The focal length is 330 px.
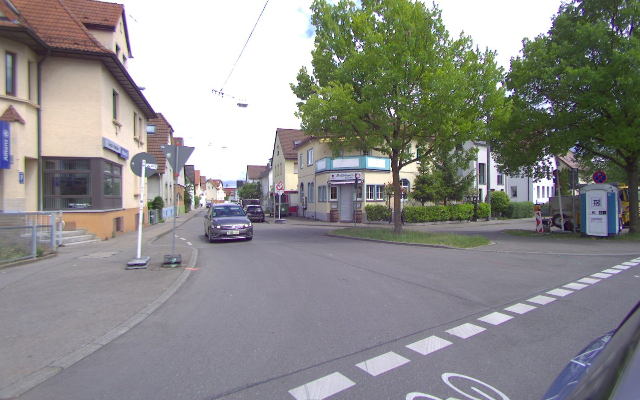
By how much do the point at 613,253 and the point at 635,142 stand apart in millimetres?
5544

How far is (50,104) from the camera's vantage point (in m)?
13.5

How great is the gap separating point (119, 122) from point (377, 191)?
58.7 feet

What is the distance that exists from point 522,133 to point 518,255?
820 centimetres

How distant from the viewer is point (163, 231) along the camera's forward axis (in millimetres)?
18581

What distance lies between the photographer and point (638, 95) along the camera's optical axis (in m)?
12.0

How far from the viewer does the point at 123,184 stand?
17.3 metres

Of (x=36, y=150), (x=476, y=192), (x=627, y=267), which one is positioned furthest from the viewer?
(x=476, y=192)

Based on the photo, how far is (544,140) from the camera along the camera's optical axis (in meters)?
14.5

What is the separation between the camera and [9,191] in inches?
465

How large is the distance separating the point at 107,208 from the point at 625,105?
2099 centimetres

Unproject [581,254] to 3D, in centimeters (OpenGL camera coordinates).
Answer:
(727, -153, -907)

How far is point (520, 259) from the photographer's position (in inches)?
331

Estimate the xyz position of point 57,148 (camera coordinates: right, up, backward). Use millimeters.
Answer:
(-10559, 1881, -13516)

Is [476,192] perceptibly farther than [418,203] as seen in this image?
Yes

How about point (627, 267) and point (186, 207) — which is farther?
point (186, 207)

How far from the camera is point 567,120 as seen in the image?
1447 cm

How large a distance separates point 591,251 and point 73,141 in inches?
736

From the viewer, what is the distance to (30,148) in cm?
1270

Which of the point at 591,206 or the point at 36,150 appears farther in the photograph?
the point at 591,206

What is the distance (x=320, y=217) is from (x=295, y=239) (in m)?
14.2

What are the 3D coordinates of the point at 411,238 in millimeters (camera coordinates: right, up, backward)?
(3628, -1548, -12501)

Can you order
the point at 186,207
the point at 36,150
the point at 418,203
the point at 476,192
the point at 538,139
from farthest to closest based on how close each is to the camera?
the point at 186,207 > the point at 476,192 > the point at 418,203 > the point at 538,139 > the point at 36,150
